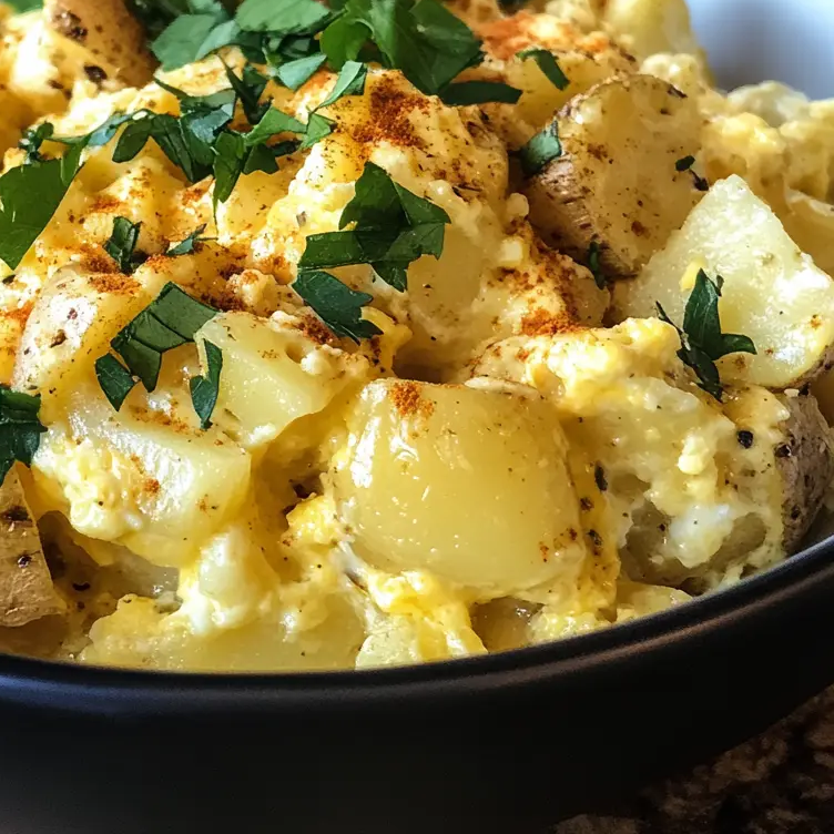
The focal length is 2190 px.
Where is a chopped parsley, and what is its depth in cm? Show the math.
Location: (379, 230)
Opposite edges: (298, 261), (445, 211)
Apparent span = sqrt((445 - 298)^2 + (261 - 211)^2) = 155 px
Physical span: about 2.1 cm
Depth = focal length * physical span / apparent span = 2190 * 2.1 / 155 = 29.7 cm
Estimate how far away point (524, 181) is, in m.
0.33
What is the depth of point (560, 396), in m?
0.29
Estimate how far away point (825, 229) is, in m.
0.33
